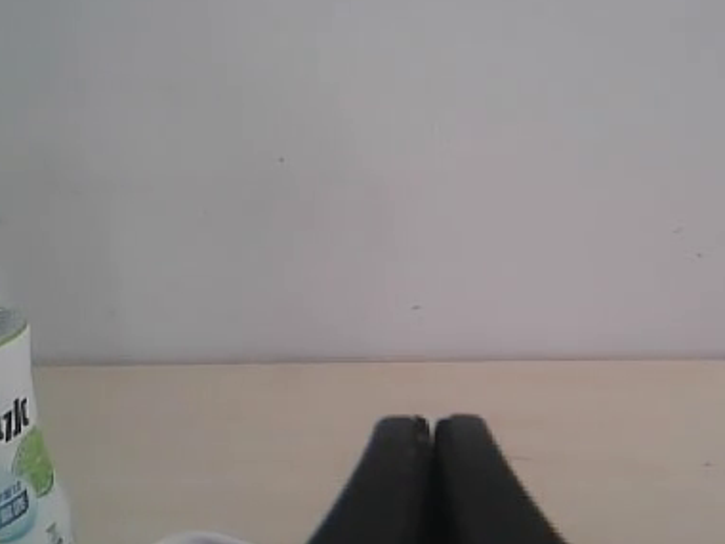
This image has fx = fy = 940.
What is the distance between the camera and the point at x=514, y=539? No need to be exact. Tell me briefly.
87 millimetres.
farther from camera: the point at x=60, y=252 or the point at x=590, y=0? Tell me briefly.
It would be the point at x=60, y=252.
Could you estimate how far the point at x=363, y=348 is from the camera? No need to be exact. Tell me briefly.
It's roughly 745 millimetres from the lens.
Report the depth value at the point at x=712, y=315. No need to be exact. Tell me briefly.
About 703 millimetres from the camera.
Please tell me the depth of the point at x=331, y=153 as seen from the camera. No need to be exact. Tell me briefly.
Around 682 millimetres.
